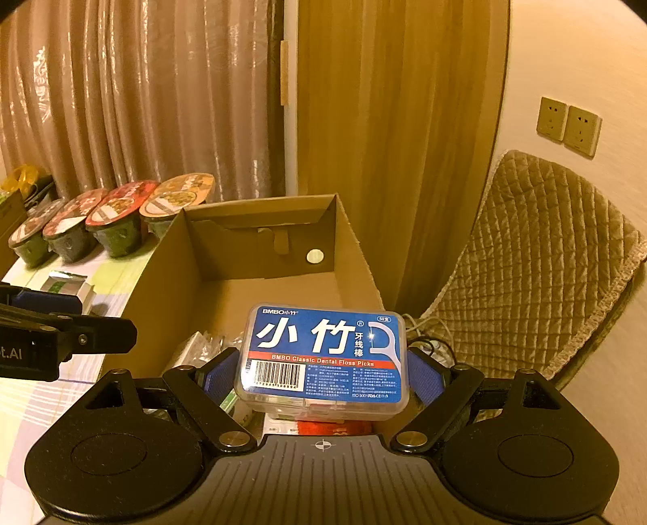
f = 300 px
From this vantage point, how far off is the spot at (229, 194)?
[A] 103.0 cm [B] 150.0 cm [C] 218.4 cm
B

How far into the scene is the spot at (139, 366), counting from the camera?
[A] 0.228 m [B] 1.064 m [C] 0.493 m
A

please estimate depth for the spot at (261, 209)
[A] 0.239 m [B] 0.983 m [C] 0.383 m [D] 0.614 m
C

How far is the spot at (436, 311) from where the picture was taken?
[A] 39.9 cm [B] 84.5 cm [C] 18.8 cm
B

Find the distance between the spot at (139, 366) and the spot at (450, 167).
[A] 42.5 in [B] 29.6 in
B

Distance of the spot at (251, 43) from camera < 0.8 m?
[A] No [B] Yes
A

